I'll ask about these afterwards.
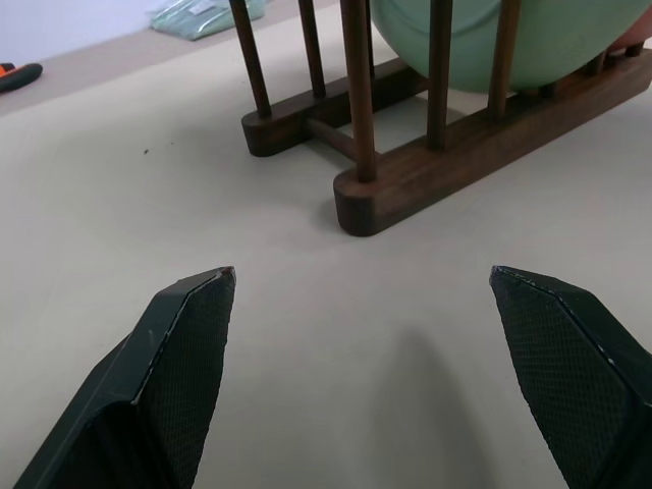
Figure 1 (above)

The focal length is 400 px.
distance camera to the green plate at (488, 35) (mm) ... 174
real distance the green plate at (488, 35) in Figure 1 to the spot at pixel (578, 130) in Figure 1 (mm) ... 72
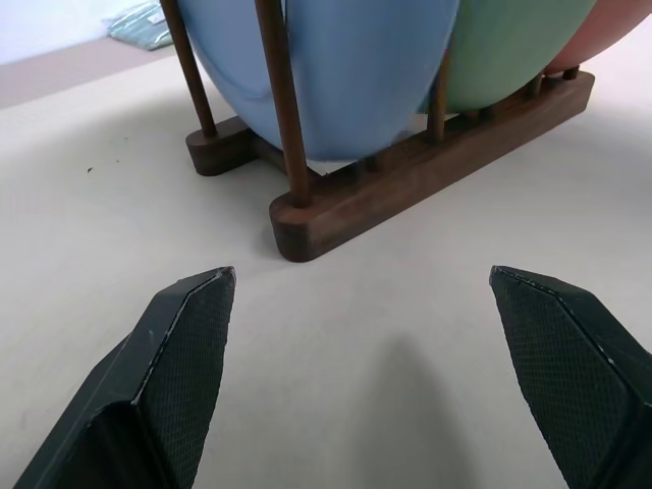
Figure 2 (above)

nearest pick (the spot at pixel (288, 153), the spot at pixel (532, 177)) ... spot at pixel (288, 153)
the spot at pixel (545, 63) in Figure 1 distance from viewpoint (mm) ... 173
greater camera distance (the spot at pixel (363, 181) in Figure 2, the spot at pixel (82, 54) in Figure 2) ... spot at pixel (82, 54) in Figure 2
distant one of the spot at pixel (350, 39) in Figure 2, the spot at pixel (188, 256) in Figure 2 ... spot at pixel (188, 256) in Figure 2
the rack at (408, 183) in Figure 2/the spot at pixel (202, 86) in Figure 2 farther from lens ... spot at pixel (202, 86) in Figure 2
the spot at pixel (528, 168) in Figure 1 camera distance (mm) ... 182
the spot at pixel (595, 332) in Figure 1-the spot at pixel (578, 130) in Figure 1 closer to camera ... spot at pixel (595, 332) in Figure 1
